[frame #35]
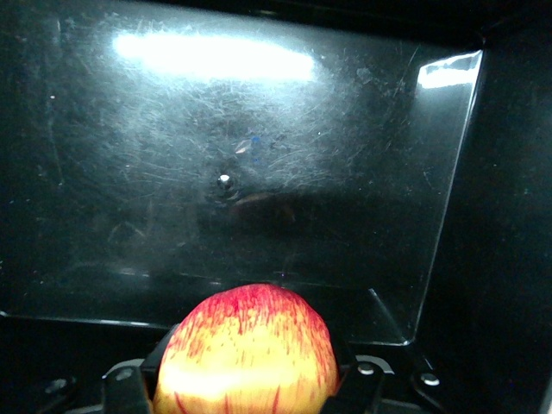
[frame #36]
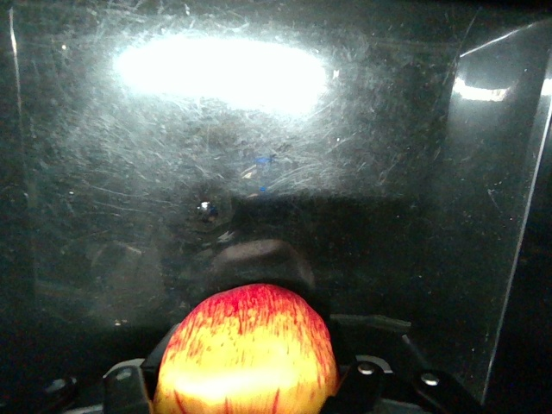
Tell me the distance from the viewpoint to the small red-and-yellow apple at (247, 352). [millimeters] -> 101
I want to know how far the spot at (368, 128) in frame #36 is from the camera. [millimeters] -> 148
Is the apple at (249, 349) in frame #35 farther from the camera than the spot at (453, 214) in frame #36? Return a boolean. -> false
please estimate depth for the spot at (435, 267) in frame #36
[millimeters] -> 162
